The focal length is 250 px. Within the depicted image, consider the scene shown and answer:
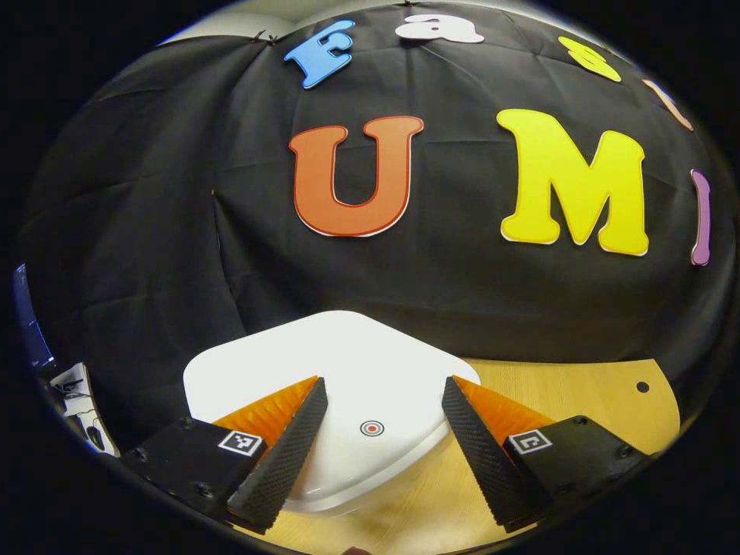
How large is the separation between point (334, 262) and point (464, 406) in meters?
0.460

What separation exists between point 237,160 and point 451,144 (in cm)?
52.7

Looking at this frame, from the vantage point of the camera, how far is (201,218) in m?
0.544

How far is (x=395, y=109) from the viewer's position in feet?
1.273

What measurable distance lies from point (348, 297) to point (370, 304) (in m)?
0.055

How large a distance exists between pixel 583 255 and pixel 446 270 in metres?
0.280

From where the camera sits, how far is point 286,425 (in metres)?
0.091

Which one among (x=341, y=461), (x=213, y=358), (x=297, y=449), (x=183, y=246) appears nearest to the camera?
(x=297, y=449)

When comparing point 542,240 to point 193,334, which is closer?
point 542,240

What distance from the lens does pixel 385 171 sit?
0.435 m

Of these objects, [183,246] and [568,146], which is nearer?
[568,146]

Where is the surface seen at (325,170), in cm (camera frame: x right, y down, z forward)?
(-9.8, -25.8, 47.6)

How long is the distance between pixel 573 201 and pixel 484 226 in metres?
0.187

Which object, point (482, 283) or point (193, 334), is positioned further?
point (193, 334)

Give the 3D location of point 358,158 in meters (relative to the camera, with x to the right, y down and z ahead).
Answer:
(-0.027, -0.274, 0.446)

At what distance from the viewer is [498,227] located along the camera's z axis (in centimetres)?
38.7

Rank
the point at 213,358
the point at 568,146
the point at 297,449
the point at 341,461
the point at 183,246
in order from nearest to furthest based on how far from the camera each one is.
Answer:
the point at 297,449 → the point at 341,461 → the point at 213,358 → the point at 568,146 → the point at 183,246

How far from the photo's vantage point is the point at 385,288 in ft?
1.691

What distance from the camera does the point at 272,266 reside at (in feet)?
1.991

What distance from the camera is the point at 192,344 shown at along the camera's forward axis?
1.856 feet

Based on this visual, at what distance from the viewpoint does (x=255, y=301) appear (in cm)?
67.5

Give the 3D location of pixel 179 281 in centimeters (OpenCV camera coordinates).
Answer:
(-52.0, 0.9, 52.4)

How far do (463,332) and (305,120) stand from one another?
0.664 metres
